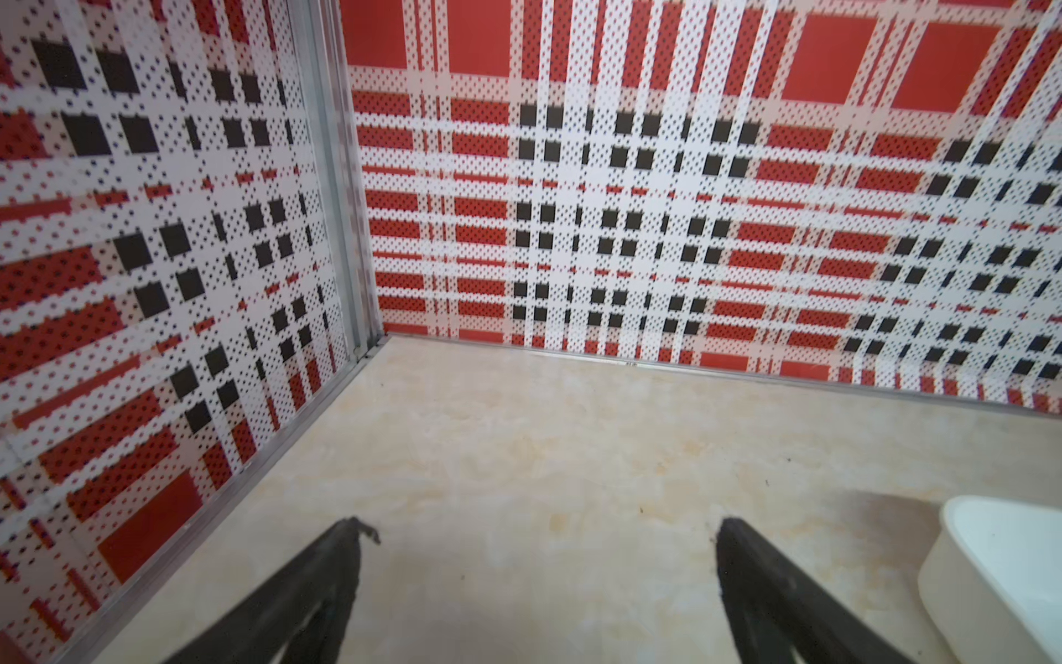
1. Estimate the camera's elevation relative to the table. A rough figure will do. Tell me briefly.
The camera is at 0.26 meters.
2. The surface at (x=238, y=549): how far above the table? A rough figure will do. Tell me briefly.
Its height is 0.00 meters.
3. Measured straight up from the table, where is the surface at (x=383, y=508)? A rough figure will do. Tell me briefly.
Its height is 0.00 meters.
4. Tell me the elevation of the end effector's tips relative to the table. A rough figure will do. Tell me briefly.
I'd estimate 0.18 meters.
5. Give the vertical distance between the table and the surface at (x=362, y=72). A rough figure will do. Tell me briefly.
Its height is 0.32 meters.
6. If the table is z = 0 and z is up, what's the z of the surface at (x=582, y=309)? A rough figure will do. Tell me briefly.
It's 0.05 meters up.
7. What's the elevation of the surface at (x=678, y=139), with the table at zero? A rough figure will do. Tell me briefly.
Its height is 0.26 meters.
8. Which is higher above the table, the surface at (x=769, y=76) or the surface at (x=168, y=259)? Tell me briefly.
It's the surface at (x=769, y=76).
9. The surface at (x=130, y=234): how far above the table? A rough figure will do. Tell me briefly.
It's 0.20 meters up.
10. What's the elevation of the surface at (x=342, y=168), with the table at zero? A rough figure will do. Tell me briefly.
Its height is 0.23 meters.
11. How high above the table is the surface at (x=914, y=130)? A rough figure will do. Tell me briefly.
Its height is 0.28 meters.
